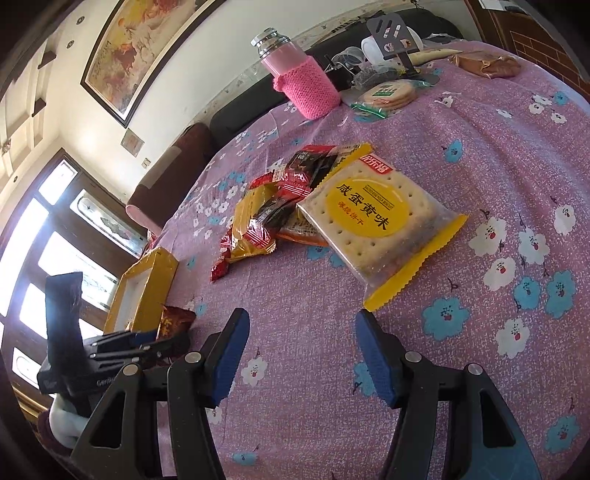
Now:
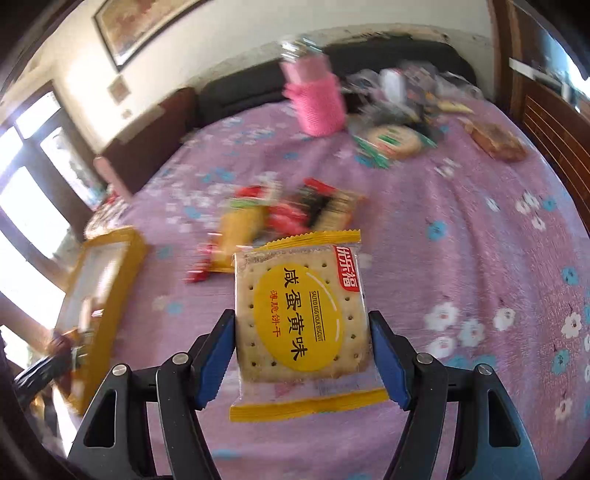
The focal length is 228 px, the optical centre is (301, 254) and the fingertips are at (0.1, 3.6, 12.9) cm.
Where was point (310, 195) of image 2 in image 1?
[309, 156]
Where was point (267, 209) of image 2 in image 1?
[272, 187]
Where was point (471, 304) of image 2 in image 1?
[520, 211]
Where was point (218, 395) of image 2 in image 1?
[232, 389]
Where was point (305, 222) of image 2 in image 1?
[307, 182]
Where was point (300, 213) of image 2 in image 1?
[303, 176]
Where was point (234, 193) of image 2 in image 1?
[248, 188]
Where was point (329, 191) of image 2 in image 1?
[331, 150]
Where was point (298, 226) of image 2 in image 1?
[302, 189]
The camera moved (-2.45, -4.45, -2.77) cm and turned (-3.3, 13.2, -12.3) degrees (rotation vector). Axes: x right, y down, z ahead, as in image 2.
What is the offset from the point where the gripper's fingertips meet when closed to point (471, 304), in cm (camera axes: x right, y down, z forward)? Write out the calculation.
Match in image 1: (520, 211)
Lens distortion: too large to triangulate
Estimated depth ≈ 14.0 cm
Right of the camera ≈ 13.5 cm
Down from the camera ≈ 4.0 cm
Offset = (right, down, depth) − fingertips = (13.5, 4.0, 14.0) − (0.1, 3.6, 12.9) = (13.4, 0.4, 1.1) cm
Between the fingers? no
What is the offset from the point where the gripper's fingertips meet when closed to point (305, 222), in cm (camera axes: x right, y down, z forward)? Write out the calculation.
Match in image 1: (307, 182)
Lens distortion: small
With the camera's turn undone = (307, 182) rotated by (3.3, -13.2, 12.3) degrees = (271, 164)
Disparity in y = 164 − 222 = -58 px
Pixels from centre = 164 − 254 = -90 px
Depth = (focal length × move down − pixels from centre × move ahead) / disparity = (228 × (-4.45) − (-90) × (-2.77)) / (-58) = (-1014.6 − 249.3) / (-58) = -1263.9 / (-58) = 21.8 cm
Right of the camera = (x − centre x) × depth / focal length = (305 − 301) × 21.8 / 228 = 0.4 cm
Down from the camera = (y − centre y) × depth / focal length = (222 − 254) × 21.8 / 228 = -3.1 cm
Offset = (right, down, depth) − fingertips = (0.4, -3.1, 21.8) − (0.1, 3.6, 12.9) = (0.3, -6.7, 8.9) cm
Between the fingers? no
